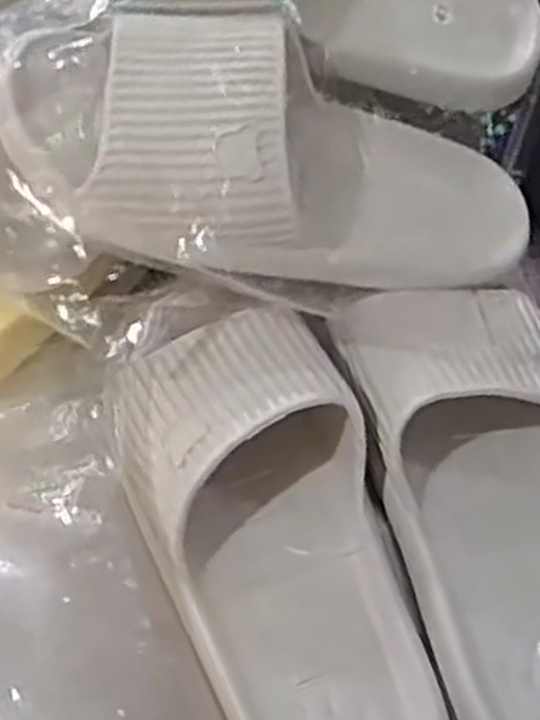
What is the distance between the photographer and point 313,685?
0.394 metres

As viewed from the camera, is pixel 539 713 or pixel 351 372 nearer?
pixel 539 713

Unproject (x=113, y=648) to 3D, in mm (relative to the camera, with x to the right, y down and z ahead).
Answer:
(-72, 133, 422)

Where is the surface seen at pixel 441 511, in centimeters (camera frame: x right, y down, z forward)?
(8.0, 7.1, 43.9)

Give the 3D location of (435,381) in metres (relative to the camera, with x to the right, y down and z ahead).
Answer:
(0.072, 0.010, 0.412)

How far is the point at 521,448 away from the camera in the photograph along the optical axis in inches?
17.58

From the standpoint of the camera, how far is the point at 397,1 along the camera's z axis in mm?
493

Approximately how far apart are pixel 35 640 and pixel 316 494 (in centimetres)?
14.5

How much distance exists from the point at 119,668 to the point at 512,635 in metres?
0.177

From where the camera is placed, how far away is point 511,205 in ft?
1.612

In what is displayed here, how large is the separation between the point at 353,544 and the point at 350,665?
0.053 meters

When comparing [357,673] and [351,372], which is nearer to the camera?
[357,673]

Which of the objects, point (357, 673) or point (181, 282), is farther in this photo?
point (181, 282)

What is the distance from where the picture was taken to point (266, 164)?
410 mm

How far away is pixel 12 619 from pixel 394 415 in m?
0.197

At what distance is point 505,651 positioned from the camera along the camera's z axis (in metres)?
0.406

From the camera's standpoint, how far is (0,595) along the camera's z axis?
42.1cm

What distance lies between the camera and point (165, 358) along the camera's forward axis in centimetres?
44.2

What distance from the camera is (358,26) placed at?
477mm

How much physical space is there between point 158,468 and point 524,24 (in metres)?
0.297

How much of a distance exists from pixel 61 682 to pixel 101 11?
0.975ft
